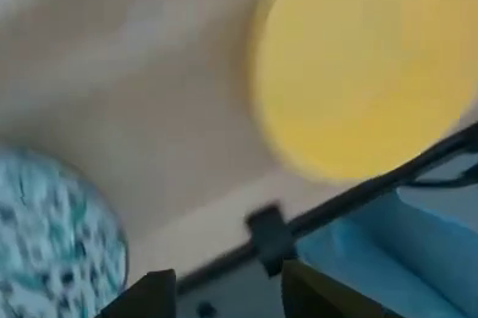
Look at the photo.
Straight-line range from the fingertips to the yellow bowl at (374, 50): 17.5 cm.
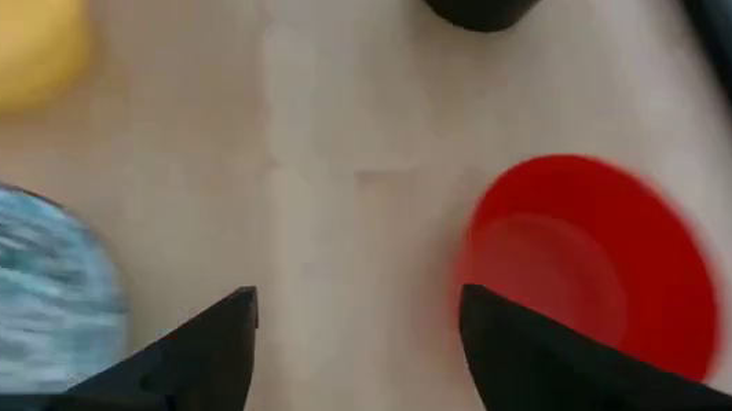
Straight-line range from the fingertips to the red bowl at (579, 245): 18.9 cm.
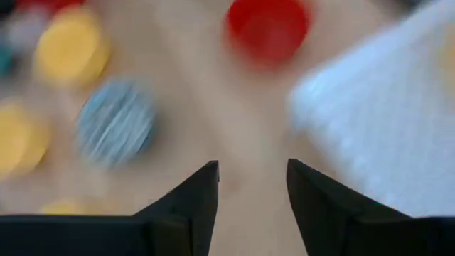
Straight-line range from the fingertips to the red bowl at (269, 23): 30.1 cm.
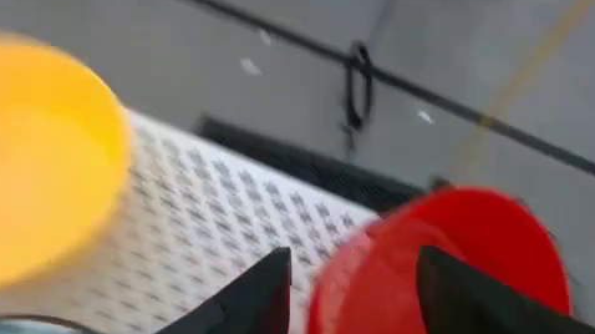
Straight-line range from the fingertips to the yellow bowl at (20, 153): 17.7 cm.
